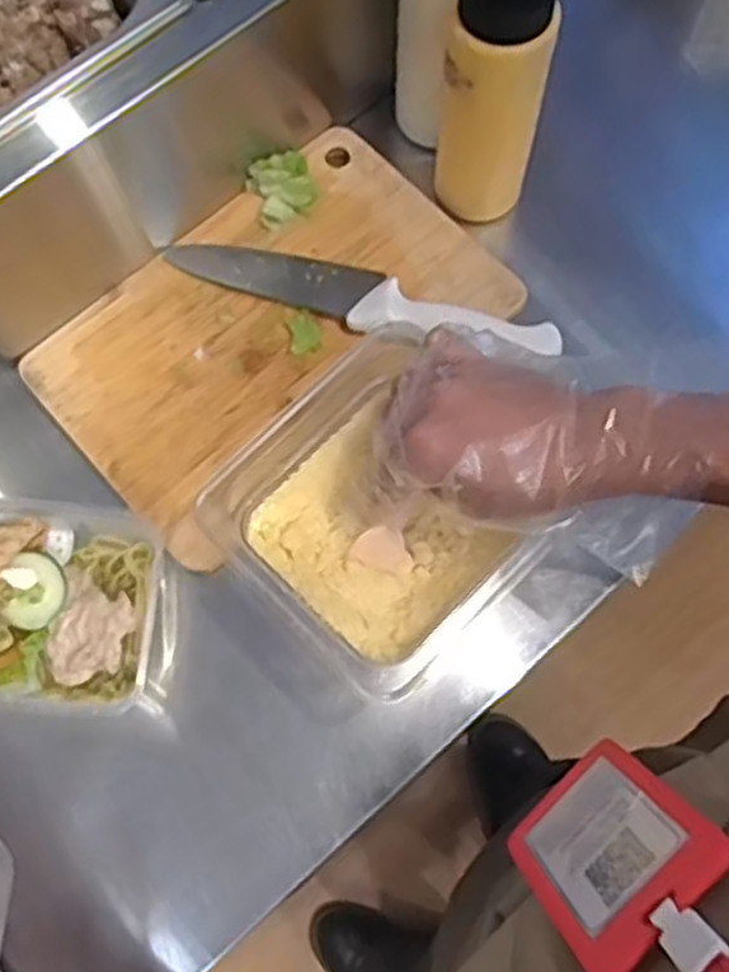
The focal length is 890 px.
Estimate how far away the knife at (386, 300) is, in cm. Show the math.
Opposite edges: (163, 250), (562, 351)
True span across the line of sight ≈ 27.5 cm
Span in the image = √((562 - 163)² + (351 - 250)²) = 412 px
Depth = focal length × true span / span in the image = 890 × 27.5 / 412 = 59.4 cm
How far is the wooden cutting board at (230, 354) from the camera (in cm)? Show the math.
Opposite edges: (102, 475), (432, 200)
True span across the line of sight ≈ 29.0 cm
Span in the image = √((432 - 102)² + (475 - 200)²) = 430 px
Depth = focal length × true span / span in the image = 890 × 29.0 / 430 = 60.0 cm
